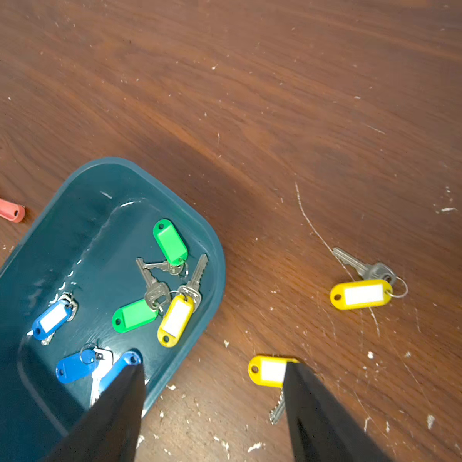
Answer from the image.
Q: Left or right of the gripper: the yellow tag at (x=180, y=312)? Reply in plain English.
A: Hmm, left.
Q: Straight-line distance, gripper fingertips to the yellow-tagged key at (x=362, y=294)? Reply in plain English.
A: 17.9 cm in a straight line.
Q: Please find the distance between the green-tagged key at (x=169, y=241) and the gripper's fingertips. Reply in plain English.
A: 17.5 cm.
Q: how far do I still have to push forward to be even with the yellow tag at (x=180, y=312)
Reply in plain English.
A: About 12.7 cm, forward only.
